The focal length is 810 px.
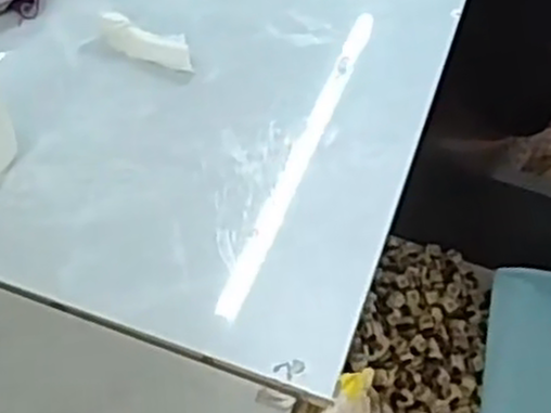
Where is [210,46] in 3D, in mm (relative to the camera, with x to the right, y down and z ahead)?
(-41, -102, 506)

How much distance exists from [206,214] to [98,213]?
57 mm

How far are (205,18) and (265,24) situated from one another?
0.04 m

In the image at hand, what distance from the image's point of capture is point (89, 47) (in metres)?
0.50

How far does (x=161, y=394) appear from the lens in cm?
35.2

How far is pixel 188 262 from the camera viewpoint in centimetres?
39.8

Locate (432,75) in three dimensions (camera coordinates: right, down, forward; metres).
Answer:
(0.095, -0.081, 0.499)

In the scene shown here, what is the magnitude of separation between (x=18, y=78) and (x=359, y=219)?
0.722 feet

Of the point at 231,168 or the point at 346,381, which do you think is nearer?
the point at 346,381

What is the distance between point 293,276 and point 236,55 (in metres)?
0.17

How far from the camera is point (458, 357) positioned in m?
0.71

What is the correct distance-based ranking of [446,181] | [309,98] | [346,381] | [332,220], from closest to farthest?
1. [346,381]
2. [332,220]
3. [309,98]
4. [446,181]

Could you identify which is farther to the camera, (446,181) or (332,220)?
(446,181)

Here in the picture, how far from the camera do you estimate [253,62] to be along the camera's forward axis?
1.635 ft

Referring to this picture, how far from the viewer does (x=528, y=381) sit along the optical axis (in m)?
0.70

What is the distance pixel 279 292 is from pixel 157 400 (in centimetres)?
7.7

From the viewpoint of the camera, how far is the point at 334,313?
0.38 meters

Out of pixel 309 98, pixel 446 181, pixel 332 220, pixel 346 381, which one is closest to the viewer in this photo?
pixel 346 381

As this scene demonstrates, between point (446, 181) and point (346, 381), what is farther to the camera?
point (446, 181)

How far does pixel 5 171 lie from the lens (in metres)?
0.43

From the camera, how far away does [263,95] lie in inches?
18.82

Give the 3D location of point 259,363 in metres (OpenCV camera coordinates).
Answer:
(-0.008, 0.068, 0.364)

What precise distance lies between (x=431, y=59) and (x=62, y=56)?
23.0 centimetres
